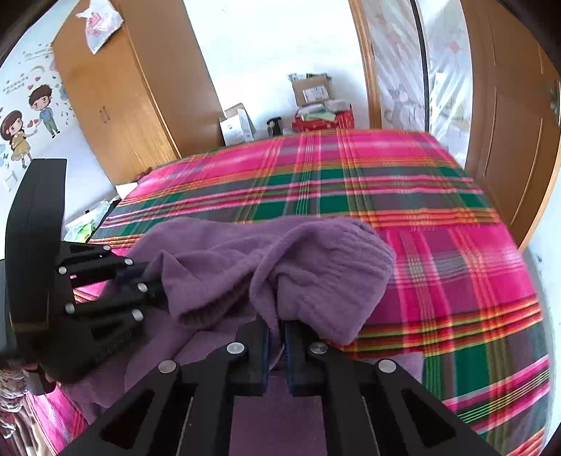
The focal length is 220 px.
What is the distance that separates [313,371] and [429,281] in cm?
15.1

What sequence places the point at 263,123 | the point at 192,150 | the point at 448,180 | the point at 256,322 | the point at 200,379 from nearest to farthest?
the point at 200,379 → the point at 256,322 → the point at 448,180 → the point at 192,150 → the point at 263,123

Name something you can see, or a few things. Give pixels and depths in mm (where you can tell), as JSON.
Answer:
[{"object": "plaid bedspread", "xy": [441, 209], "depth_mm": 214}, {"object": "wooden wardrobe", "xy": [128, 101], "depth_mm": 803}, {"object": "purple sweater", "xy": [314, 274]}]

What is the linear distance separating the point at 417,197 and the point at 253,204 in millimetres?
219

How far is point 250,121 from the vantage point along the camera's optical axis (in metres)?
1.36

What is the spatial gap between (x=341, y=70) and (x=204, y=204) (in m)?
1.19

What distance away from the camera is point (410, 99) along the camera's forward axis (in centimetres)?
116.4

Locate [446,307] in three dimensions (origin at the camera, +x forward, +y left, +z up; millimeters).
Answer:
(135, -138, -61)

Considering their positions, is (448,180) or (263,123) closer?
(448,180)

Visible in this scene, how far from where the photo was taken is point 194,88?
3.507ft

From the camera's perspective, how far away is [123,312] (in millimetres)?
103

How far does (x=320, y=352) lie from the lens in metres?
0.07

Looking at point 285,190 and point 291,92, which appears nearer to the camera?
point 285,190

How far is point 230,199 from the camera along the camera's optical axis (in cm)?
32.6

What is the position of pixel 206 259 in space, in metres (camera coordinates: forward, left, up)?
(0.143, 0.050, -0.021)

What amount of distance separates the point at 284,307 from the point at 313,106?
119.2 cm

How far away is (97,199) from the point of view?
1.22m

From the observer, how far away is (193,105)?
1.08m
